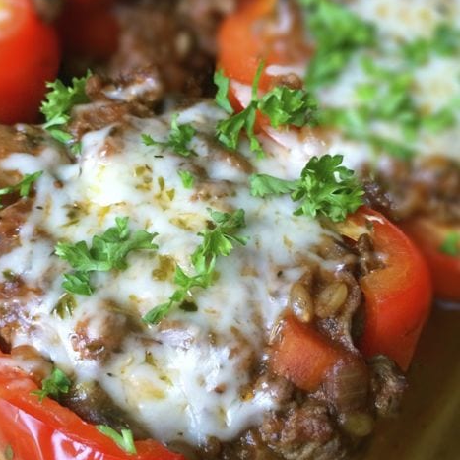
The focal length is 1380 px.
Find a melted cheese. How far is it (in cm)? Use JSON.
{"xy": [156, 201], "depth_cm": 26.0}
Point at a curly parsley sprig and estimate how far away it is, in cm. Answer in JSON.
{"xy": [316, 188], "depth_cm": 26.4}
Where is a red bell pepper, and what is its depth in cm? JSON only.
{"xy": [54, 428], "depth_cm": 24.3}
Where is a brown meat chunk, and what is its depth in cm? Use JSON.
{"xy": [2, 148], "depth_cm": 26.7}
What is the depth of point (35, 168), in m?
0.265
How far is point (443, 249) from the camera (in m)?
0.282
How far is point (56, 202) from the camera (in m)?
0.261
